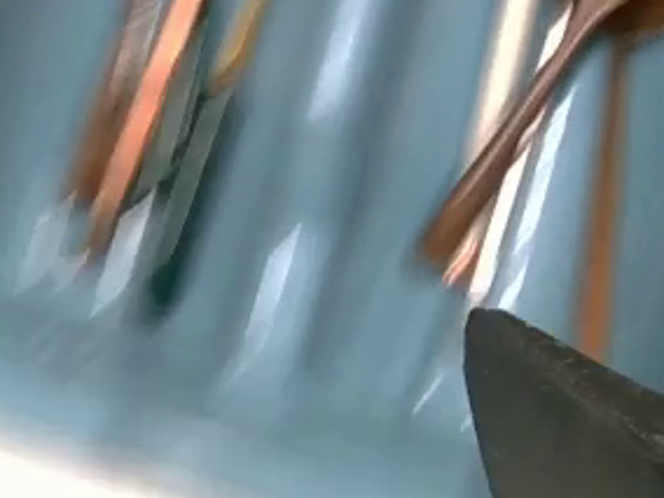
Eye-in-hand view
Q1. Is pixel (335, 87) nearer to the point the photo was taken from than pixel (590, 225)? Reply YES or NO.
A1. YES.

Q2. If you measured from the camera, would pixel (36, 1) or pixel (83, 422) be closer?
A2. Pixel (83, 422).

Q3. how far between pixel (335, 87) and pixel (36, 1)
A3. 4.4 inches.

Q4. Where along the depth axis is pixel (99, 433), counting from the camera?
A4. 8.9 inches.

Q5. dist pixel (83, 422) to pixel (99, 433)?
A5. 0.2 inches.

